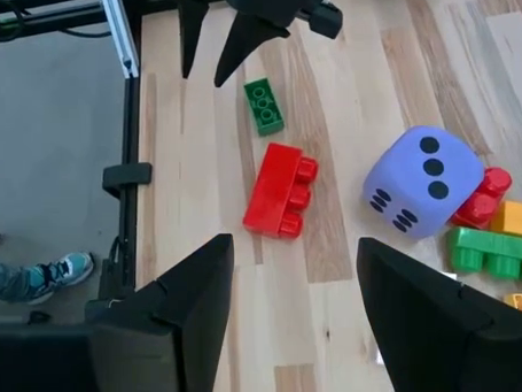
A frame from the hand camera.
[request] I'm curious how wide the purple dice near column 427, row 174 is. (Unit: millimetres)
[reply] Around 101 millimetres.
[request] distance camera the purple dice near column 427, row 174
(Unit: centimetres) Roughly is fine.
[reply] Around 32 centimetres.
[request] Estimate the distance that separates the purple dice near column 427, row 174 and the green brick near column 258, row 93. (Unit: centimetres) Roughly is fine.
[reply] Around 22 centimetres.
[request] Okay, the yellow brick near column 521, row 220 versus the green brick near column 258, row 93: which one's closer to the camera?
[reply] The yellow brick.
